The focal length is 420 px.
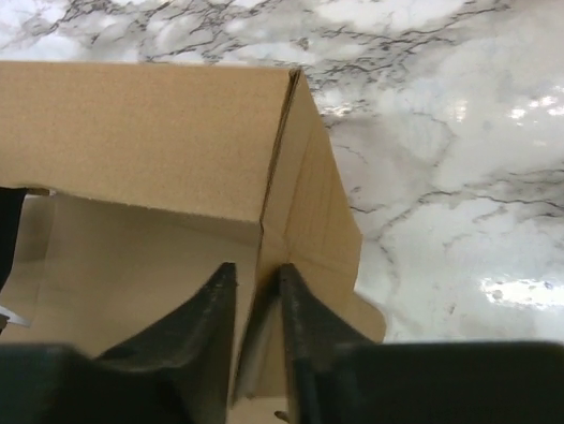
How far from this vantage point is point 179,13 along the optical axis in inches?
9.36

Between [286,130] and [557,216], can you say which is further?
[557,216]

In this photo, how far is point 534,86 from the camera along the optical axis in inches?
7.57

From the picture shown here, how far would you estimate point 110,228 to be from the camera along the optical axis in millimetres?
235

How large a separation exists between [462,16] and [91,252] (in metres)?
0.227

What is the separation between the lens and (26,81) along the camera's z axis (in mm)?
154

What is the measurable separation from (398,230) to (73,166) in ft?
0.505

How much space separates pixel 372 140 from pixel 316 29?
0.209 ft

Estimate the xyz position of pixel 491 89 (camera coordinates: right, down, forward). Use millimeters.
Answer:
(98, -57, 197)

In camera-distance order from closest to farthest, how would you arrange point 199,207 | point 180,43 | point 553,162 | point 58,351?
point 58,351
point 199,207
point 553,162
point 180,43

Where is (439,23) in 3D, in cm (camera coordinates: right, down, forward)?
(7.4, -8.9, 20.0)

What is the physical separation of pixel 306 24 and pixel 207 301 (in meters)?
0.166

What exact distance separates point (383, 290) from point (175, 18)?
19.0cm

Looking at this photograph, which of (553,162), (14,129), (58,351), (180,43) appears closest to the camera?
(58,351)

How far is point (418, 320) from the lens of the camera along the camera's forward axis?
220mm

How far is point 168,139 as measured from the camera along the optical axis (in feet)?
0.424

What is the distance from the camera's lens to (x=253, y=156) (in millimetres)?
125

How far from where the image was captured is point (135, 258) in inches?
9.05

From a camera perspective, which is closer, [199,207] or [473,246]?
[199,207]

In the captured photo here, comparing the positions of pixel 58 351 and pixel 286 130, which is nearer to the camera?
pixel 58 351

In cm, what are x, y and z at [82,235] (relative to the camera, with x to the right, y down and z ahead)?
(-11.5, 1.4, 23.9)

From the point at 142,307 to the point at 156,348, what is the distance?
0.539 feet

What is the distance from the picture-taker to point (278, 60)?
0.225 m
